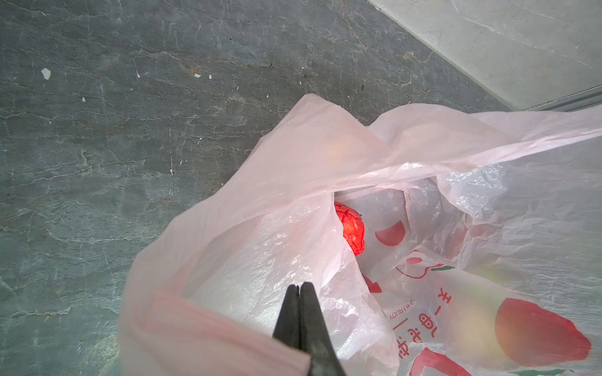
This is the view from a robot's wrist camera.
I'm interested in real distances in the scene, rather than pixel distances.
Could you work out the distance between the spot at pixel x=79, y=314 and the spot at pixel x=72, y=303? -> About 0.011 m.
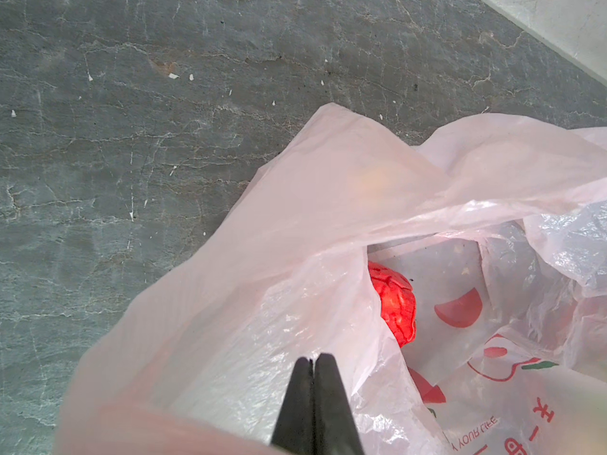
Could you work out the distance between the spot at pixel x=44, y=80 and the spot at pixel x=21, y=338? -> About 0.167 m.
